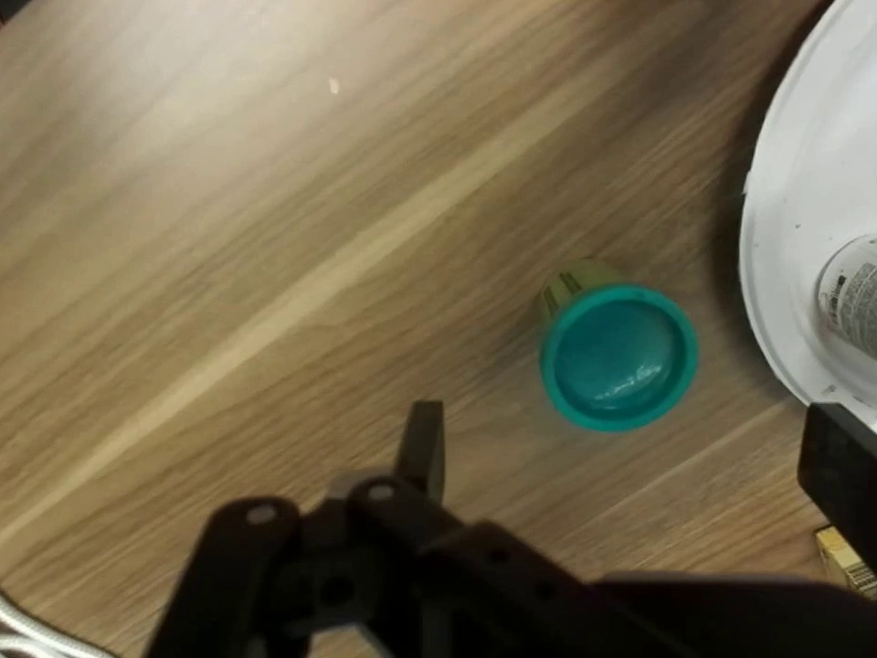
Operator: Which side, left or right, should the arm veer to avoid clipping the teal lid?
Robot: Left.
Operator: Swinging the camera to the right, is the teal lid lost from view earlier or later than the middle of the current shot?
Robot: Later.
